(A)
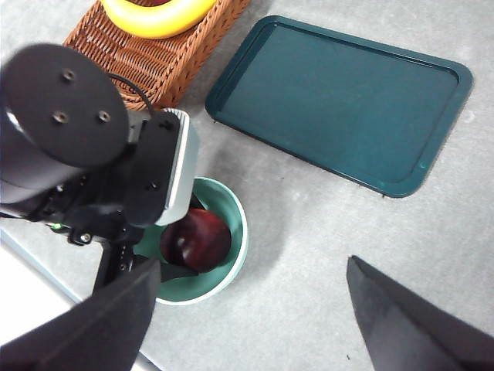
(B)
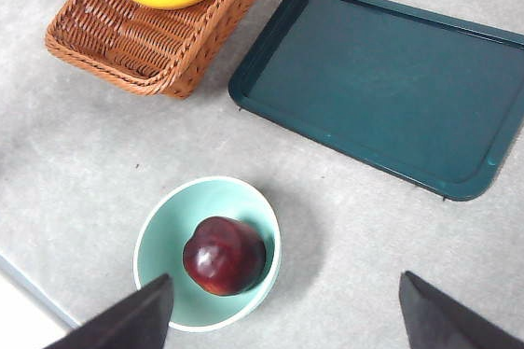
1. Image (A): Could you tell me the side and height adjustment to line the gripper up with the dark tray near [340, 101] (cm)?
Right: 9.7 centimetres / up: 1.8 centimetres
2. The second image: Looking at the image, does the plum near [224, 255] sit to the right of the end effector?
No
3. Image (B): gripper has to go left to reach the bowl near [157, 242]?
Yes
